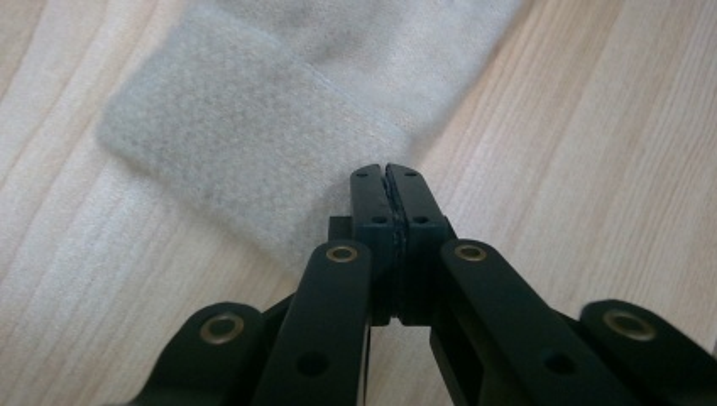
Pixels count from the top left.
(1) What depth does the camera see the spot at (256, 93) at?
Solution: Roughly 0.11 metres.
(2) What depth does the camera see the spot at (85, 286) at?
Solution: Roughly 0.10 metres.
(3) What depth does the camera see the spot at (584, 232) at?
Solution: Roughly 0.13 metres.
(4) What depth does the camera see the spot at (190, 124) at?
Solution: Roughly 0.10 metres.
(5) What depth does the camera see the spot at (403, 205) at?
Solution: Roughly 0.09 metres.
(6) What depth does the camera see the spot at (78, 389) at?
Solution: Roughly 0.10 metres.
